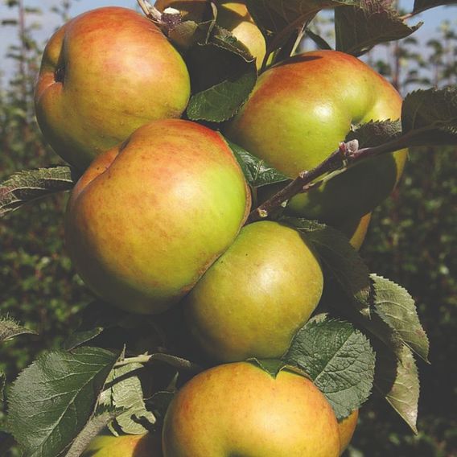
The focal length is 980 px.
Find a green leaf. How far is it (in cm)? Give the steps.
Location: (335, 362)
Endpoints: (308, 322), (363, 402)
Size in pixels = √((363 - 308)² + (402 - 322)²) = 97 px
True size ≈ 4.2 cm
Depth = focal length · true size / size in pixels = 980 · 4.2 / 97 = 42.4 cm
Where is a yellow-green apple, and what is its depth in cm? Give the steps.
Location: (155, 214)
Endpoints: (94, 291), (218, 135)
Size in pixels = √((218 - 94)² + (291 - 135)²) = 199 px
True size ≈ 8.1 cm
Depth = focal length · true size / size in pixels = 980 · 8.1 / 199 = 39.9 cm
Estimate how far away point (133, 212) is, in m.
0.391
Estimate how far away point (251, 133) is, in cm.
43.2
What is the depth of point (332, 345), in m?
0.430
